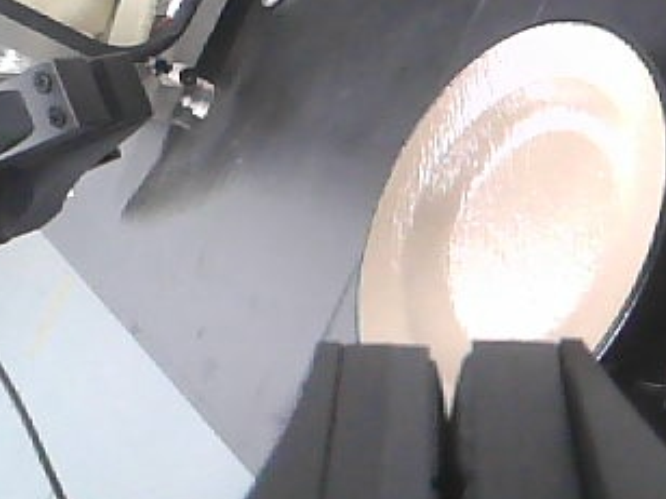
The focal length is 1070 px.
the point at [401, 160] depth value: 607 mm
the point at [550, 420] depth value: 103 mm
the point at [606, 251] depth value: 466 mm
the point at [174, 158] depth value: 1015 mm
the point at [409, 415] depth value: 103 mm
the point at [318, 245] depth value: 741 mm
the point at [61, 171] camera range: 362 mm
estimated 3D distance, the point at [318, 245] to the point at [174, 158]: 317 mm
